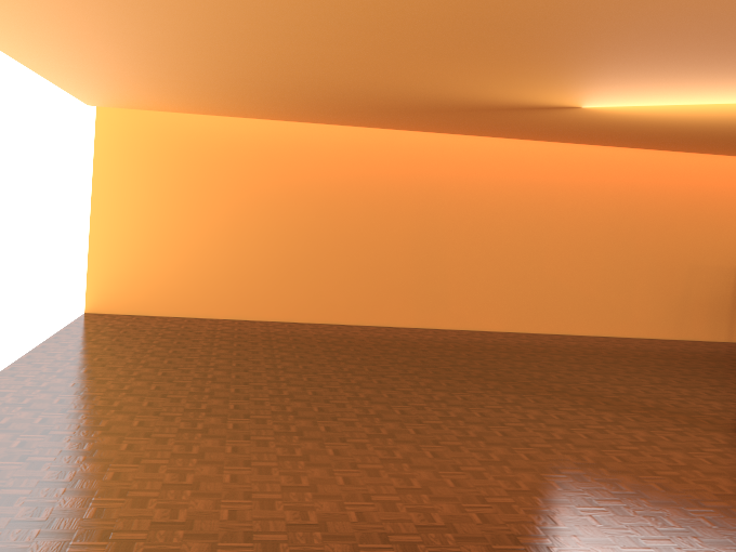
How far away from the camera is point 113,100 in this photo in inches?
280

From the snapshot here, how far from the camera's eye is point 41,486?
11.0 feet

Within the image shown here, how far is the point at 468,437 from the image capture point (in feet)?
14.6

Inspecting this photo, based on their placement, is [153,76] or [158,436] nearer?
[158,436]

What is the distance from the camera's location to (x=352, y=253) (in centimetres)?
849

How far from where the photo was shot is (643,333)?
889cm

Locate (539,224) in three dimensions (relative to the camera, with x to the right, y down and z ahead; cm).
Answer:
(156, -47, 868)

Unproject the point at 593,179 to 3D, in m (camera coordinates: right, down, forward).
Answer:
(2.07, -0.89, 8.72)

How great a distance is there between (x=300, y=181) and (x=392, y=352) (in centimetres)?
208

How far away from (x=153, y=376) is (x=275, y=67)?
1.92 meters

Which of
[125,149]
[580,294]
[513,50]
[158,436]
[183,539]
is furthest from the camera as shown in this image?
[580,294]

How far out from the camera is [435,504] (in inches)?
134

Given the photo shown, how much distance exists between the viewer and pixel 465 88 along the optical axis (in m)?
5.14

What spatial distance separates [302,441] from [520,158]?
502 centimetres

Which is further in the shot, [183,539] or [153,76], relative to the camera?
[153,76]

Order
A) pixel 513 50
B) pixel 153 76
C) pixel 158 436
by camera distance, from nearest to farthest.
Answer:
pixel 513 50 → pixel 158 436 → pixel 153 76

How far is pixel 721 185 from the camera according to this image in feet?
29.1

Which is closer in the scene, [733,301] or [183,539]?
[183,539]

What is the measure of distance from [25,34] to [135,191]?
392 cm

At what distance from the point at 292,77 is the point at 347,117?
207 centimetres

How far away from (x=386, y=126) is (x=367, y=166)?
2.51 feet

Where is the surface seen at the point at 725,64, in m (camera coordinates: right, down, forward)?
(1.47, -0.87, 3.88)

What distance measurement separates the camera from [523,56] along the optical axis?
4.03 metres
